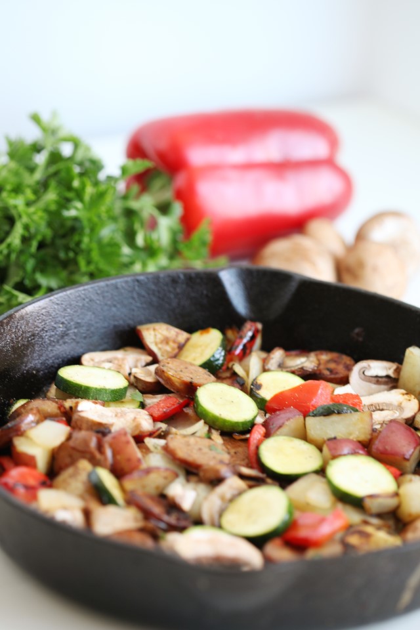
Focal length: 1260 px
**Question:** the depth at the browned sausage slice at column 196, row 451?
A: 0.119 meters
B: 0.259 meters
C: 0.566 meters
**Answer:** C

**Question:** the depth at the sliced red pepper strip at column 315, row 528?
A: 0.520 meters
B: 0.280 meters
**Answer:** A

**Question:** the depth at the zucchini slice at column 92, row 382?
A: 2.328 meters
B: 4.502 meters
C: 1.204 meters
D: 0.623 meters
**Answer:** D

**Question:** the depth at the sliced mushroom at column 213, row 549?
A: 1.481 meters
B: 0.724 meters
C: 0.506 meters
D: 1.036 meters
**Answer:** C

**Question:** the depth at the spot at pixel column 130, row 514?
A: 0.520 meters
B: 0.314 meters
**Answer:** A

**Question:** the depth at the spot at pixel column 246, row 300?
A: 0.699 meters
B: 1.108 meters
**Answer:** A

